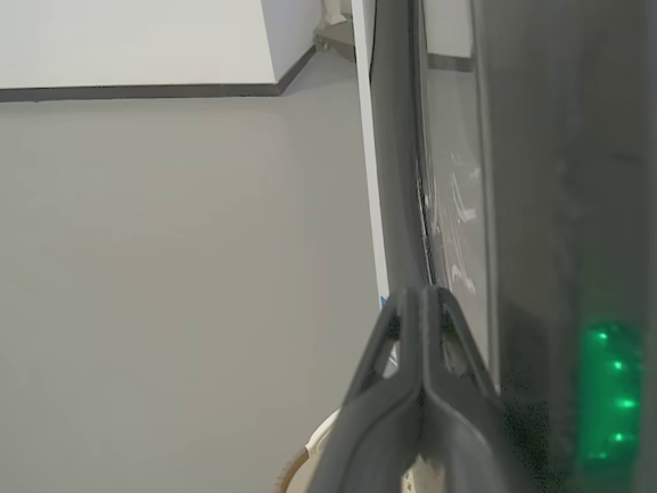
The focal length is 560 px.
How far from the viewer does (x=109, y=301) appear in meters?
0.914

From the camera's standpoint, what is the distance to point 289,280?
91.1 cm

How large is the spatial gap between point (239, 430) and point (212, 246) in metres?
0.394

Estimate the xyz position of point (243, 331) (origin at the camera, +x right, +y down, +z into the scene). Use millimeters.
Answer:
(-118, 119, 829)

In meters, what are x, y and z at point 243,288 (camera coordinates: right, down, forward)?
(-0.130, 0.064, 0.908)

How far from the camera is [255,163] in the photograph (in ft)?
4.120

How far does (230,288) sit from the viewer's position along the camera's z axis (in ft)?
2.989

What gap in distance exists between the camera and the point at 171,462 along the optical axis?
0.670 metres

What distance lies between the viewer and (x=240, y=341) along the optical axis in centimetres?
81.4

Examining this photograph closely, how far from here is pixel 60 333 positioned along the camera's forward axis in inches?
34.17

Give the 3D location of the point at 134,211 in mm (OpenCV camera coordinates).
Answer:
(-367, -71, 1132)

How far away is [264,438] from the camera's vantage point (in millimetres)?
680

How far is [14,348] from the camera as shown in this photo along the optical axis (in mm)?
850
